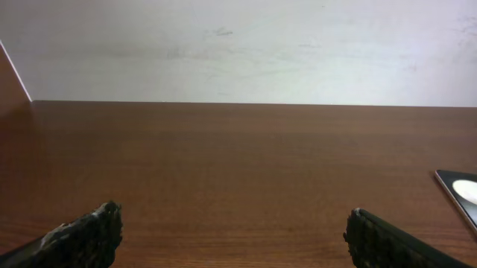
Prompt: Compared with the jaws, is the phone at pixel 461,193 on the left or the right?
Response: right

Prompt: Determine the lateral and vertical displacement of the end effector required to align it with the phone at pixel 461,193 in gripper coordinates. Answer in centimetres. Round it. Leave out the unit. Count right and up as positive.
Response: 31, -15

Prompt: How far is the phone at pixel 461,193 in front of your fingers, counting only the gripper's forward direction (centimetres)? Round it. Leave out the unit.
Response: 20

